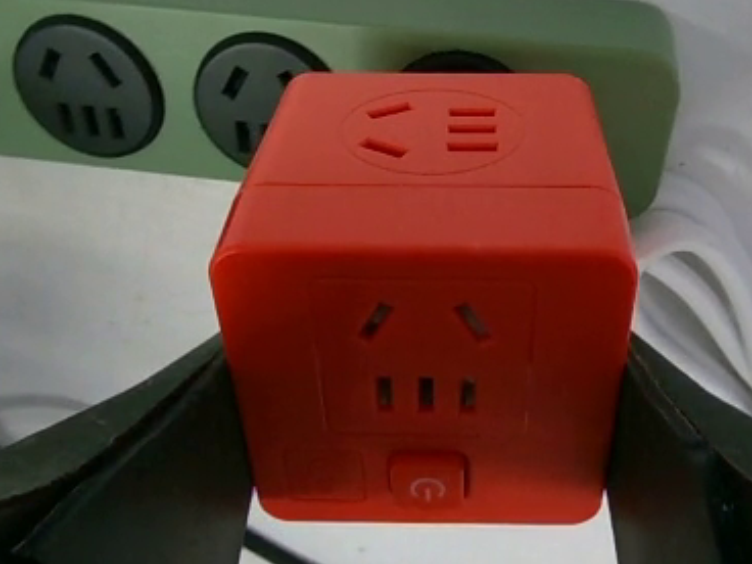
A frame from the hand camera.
Give me the depth of the red cube plug. Answer in centimetres. No need to be exact.
11 cm
What is the distance between the camera and the green power strip in centimetres? No need to be exact.
18 cm
Find the true width of the red cube plug. Answer in centimetres. No need to be exact.
6 cm
